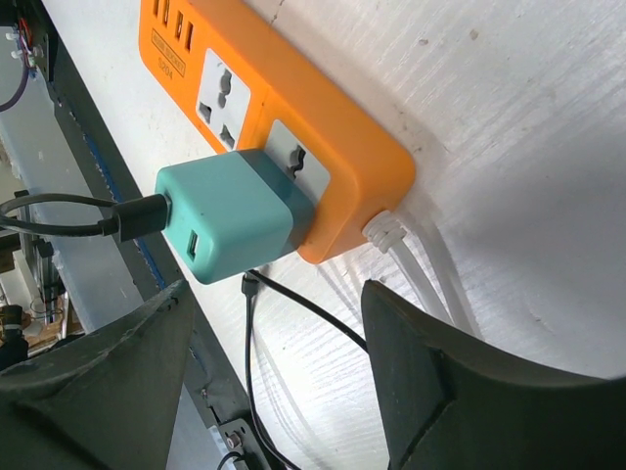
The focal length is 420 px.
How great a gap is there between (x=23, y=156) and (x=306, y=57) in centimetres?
75.2

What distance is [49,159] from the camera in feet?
1.891

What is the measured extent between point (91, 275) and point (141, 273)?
0.226 metres

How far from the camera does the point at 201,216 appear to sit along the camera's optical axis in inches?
5.25

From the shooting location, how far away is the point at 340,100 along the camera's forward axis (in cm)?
16.3

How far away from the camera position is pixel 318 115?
15.2cm

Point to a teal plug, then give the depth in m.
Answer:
(233, 211), 0.138 m

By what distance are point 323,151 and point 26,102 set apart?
0.630 m

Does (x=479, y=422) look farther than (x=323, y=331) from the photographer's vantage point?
No

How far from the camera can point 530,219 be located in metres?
0.134

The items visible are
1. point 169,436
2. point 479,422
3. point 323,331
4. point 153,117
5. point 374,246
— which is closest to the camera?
point 479,422

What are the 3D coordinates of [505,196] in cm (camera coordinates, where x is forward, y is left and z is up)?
(13.7, -6.0, 1.2)

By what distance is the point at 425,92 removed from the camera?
14.5 cm

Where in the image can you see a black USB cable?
(61, 230)

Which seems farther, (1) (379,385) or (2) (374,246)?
(2) (374,246)

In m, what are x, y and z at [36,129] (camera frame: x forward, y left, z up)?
(0.578, 0.404, 0.154)

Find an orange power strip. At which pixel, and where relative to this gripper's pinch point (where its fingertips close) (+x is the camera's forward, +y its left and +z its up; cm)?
(307, 118), offset (-0.1, -1.2, 5.8)

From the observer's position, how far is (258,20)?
185 mm

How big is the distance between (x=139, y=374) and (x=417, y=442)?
6.2cm

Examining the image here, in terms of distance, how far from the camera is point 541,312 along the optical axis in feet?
0.459
